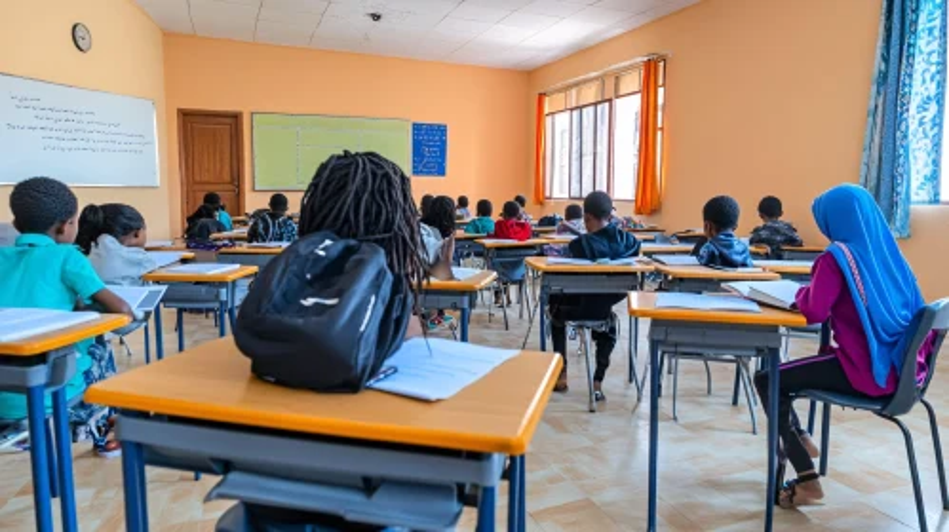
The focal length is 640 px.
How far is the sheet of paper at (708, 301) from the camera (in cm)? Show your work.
Edges: (655, 300), (757, 304)
Physical span ≈ 30.2 cm
Span in the image = √((757 − 655)² + (304 − 300)²) = 102 px
Distance from the camera = focal length × physical span / span in the image = 640 × 30.2 / 102 = 189.5 cm
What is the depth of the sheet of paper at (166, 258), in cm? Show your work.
Edges: (146, 255), (182, 254)
Physical span ≈ 15.9 cm
Span in the image = √((182 − 146)² + (255 − 254)²) = 36 px
Distance from the camera = focal length × physical span / span in the image = 640 × 15.9 / 36 = 282.7 cm
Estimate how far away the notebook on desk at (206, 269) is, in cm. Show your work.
Edges: (162, 269), (238, 268)
Physical span ≈ 32.2 cm
Span in the image = √((238 − 162)² + (269 − 268)²) = 76 px
Distance from the camera = focal length × physical span / span in the image = 640 × 32.2 / 76 = 271.2 cm
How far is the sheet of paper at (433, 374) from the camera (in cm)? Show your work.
Edges: (367, 385), (518, 350)
Physical span ≈ 26.4 cm
Span in the image = √((518 − 367)² + (385 − 350)²) = 155 px
Distance from the camera = focal length × physical span / span in the image = 640 × 26.4 / 155 = 109.0 cm
